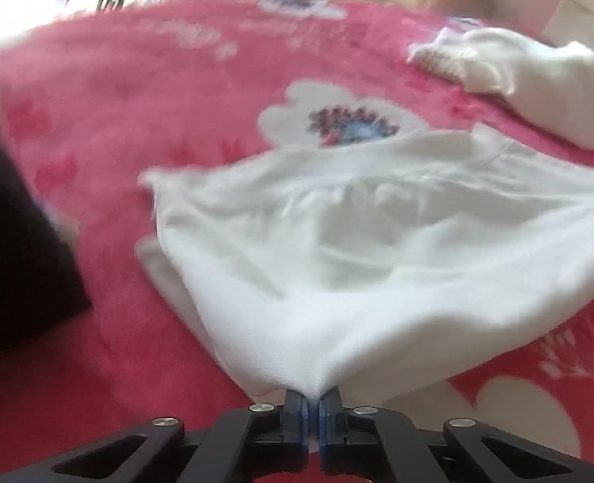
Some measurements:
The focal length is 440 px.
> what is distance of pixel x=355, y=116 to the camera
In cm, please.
52.1 cm
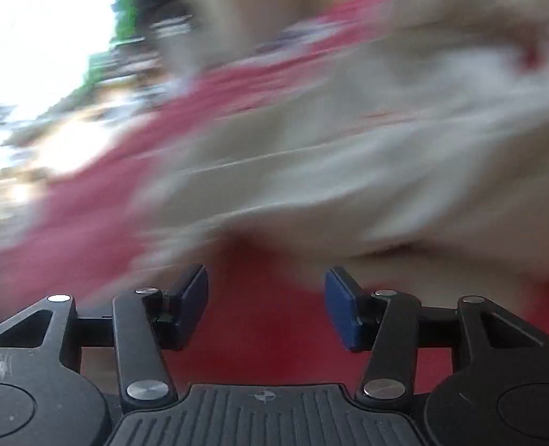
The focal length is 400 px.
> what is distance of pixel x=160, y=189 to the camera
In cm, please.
39.4 cm
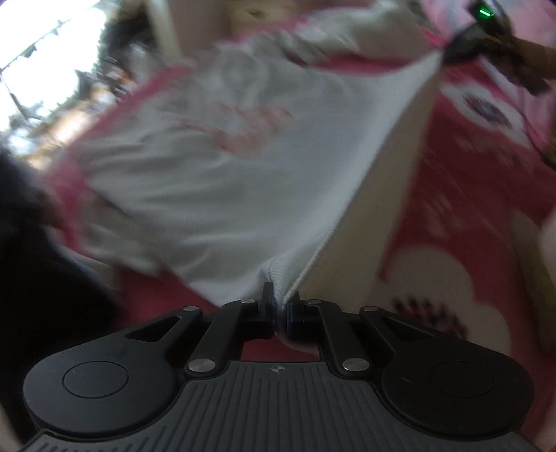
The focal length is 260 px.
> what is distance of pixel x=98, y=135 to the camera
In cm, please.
45.4 cm
